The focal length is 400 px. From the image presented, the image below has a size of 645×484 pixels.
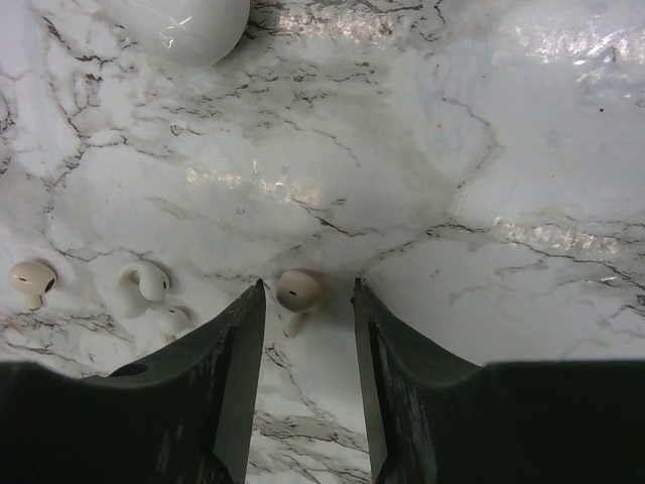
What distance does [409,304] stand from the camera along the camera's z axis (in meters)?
0.148

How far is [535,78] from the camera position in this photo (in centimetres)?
11.1

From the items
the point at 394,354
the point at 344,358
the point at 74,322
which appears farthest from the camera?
the point at 74,322

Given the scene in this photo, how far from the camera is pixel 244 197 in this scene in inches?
5.89

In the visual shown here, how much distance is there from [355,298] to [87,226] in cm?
12.4

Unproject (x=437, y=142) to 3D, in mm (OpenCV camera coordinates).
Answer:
(36, -32, 124)

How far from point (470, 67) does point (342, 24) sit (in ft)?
0.132

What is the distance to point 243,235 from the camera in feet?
0.512

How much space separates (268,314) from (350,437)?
71 millimetres

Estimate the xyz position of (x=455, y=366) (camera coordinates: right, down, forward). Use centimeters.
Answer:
(2.5, 2.3, 7.5)

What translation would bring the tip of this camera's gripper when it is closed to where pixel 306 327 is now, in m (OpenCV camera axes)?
(-0.002, 0.015, 0.016)

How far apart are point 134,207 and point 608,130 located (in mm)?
170

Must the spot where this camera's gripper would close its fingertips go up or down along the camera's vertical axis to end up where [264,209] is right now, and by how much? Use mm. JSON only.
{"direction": "up", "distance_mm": 33}

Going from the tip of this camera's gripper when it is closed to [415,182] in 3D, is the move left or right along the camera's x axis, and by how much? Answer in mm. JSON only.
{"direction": "right", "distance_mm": 36}

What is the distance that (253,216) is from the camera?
0.497ft

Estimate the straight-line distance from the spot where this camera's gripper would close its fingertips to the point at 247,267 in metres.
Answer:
0.030

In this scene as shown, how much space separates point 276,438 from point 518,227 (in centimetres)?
15.0

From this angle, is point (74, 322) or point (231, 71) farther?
point (74, 322)

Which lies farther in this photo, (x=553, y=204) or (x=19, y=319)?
(x=19, y=319)

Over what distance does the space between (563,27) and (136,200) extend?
15.9 cm

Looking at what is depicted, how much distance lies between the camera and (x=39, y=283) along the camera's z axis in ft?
0.608

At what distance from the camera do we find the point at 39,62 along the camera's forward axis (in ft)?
0.494

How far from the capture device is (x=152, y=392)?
0.181 feet

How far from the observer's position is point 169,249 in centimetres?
16.8

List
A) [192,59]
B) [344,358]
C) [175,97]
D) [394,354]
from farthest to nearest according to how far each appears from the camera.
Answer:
[344,358] > [175,97] > [192,59] > [394,354]

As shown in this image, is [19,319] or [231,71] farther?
[19,319]

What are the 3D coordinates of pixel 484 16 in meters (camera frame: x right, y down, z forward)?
(0.044, -0.063, 0.109)
